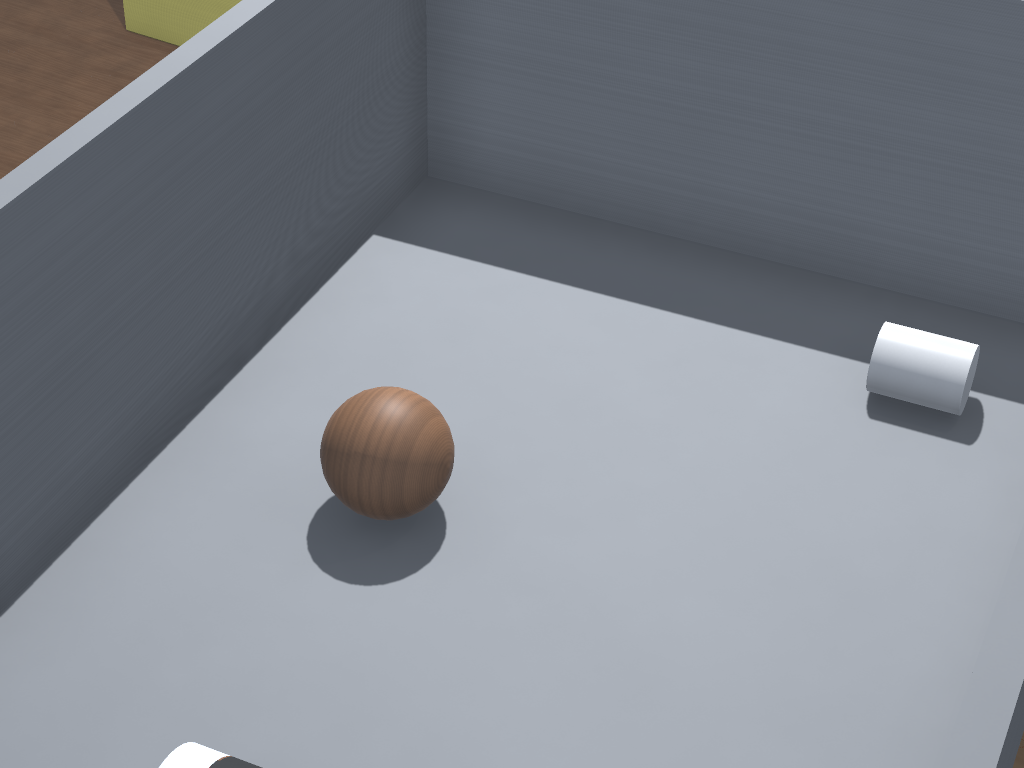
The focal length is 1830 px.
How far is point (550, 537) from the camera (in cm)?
77.7
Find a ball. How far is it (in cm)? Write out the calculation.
Location: (387, 453)
Edges: (340, 406), (434, 500)
Size in pixels = √((434 − 340)² + (500 − 406)²) = 133 px
Physical size ≈ 5.5 cm
Distance from the camera = focal length × physical size ÷ size in pixels = 1830 × 5.5 ÷ 133 = 75.7 cm
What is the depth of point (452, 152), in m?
1.00
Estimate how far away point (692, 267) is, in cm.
94.7
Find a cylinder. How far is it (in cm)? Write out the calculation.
Location: (922, 368)
Edges: (872, 355), (972, 381)
Size in pixels = √((972 − 872)² + (381 − 355)²) = 103 px
Physical size ≈ 4.6 cm
Distance from the camera = focal length × physical size ÷ size in pixels = 1830 × 4.6 ÷ 103 = 81.7 cm
